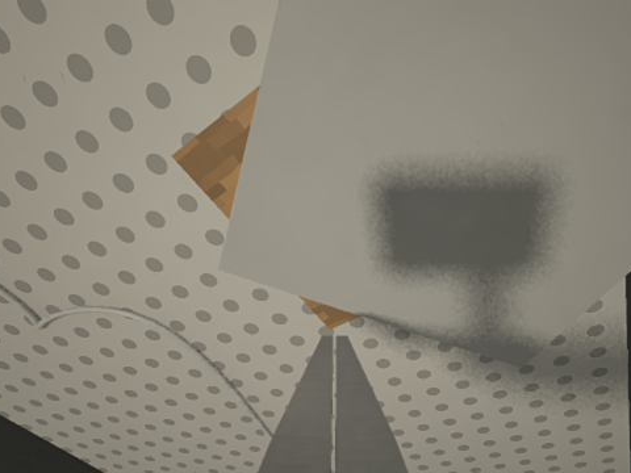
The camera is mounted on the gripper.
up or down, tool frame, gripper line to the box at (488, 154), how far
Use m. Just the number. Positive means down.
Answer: -0.075
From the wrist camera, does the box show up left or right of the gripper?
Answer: right
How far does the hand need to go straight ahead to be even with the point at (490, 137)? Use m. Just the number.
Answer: 0.006
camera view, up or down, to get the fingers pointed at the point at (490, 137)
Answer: up
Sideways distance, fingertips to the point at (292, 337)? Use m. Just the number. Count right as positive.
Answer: -0.045
